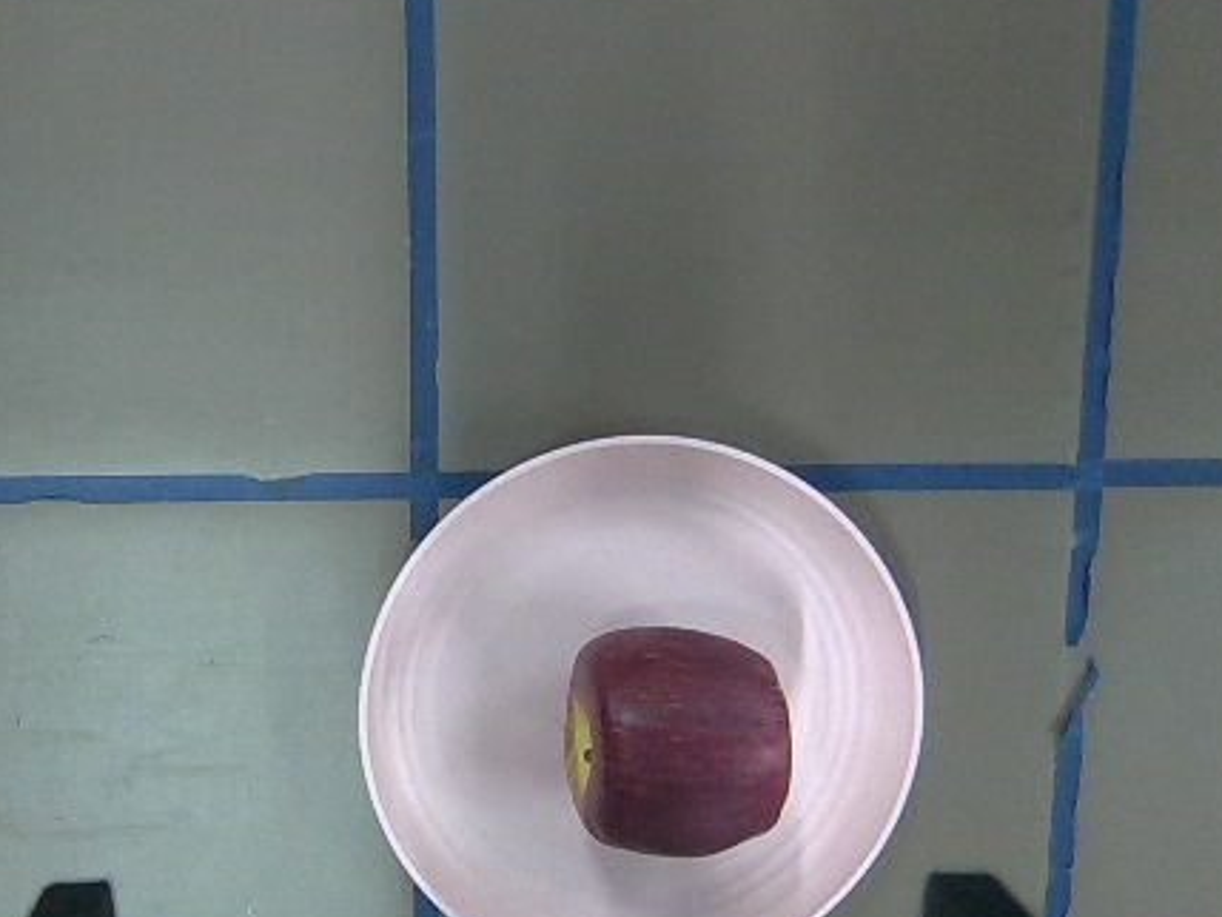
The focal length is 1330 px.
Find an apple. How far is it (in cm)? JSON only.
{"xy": [676, 710], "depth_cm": 41.3}
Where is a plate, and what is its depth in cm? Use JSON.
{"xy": [602, 536], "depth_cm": 47.9}
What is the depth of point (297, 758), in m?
0.496
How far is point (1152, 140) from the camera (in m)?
0.461
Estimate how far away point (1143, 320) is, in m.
0.471
